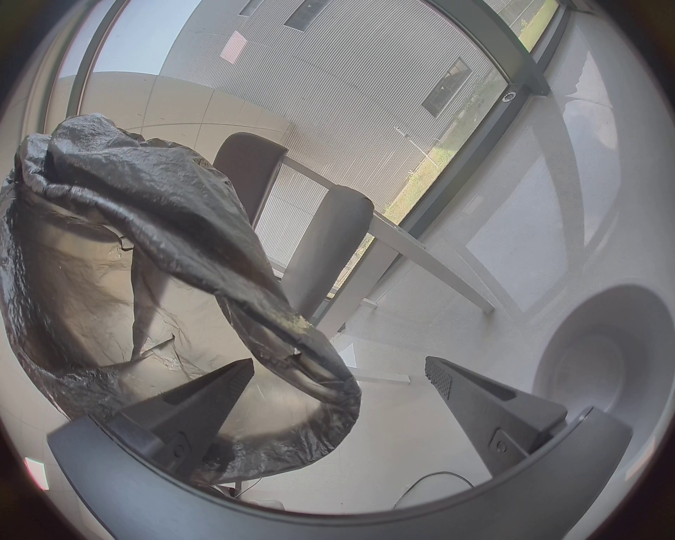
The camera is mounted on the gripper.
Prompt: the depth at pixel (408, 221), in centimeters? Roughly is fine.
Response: 72 cm

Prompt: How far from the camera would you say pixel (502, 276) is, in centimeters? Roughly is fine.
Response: 37 cm

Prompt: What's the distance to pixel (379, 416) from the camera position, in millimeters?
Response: 517 mm

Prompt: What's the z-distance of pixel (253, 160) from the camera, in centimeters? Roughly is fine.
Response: 44 cm

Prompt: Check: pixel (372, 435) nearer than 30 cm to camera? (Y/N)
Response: N

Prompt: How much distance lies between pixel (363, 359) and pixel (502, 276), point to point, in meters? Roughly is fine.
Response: 0.60 m

